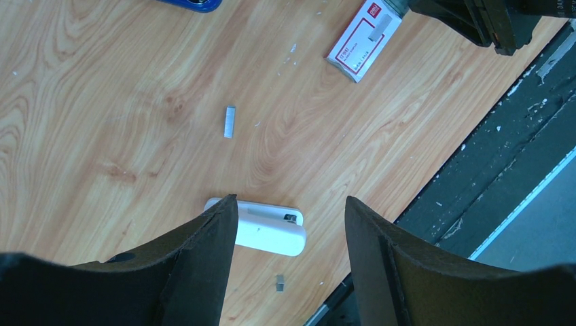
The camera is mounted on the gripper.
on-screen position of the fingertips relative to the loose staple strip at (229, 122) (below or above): Below
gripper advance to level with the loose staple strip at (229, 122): 0.13 metres
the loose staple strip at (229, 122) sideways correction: Left by 0.06 metres
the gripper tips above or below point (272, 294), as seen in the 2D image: Above
